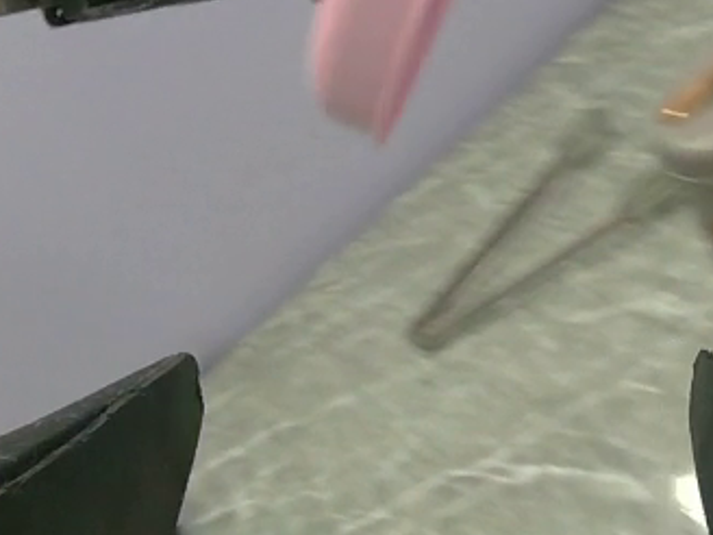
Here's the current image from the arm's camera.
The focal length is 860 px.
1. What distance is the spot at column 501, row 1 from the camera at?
approx. 90.2 cm
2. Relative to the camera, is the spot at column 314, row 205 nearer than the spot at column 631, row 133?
no
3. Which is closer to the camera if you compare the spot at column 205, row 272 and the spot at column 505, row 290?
the spot at column 505, row 290
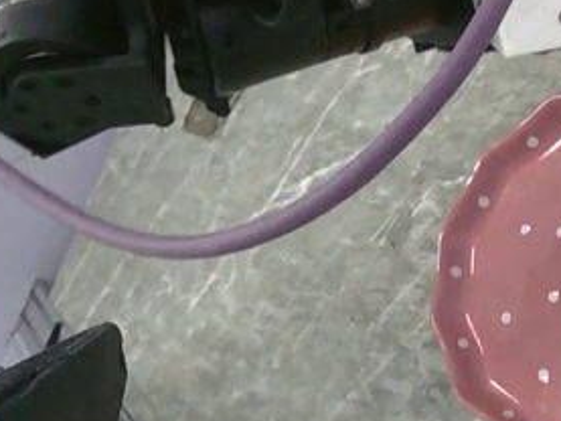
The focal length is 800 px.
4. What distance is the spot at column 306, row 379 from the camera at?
approx. 55.8 cm
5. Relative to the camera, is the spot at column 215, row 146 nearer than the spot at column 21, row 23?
no
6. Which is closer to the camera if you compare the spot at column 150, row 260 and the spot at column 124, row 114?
the spot at column 124, row 114
